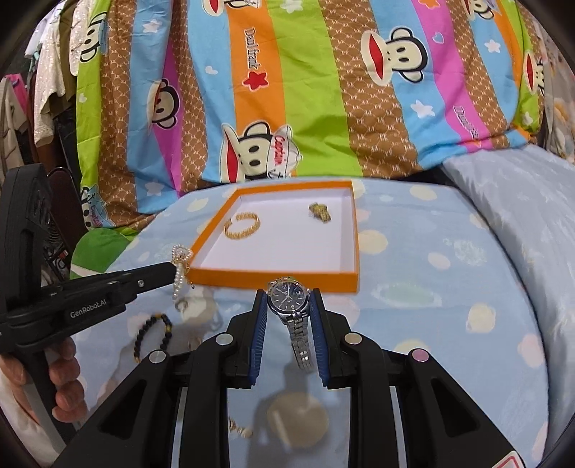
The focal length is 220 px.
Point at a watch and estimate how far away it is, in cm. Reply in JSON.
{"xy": [288, 296], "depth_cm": 12.7}
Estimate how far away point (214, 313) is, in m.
0.23
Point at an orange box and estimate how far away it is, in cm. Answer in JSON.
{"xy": [292, 242], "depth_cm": 29.8}
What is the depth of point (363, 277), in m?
0.23
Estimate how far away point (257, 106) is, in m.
0.49
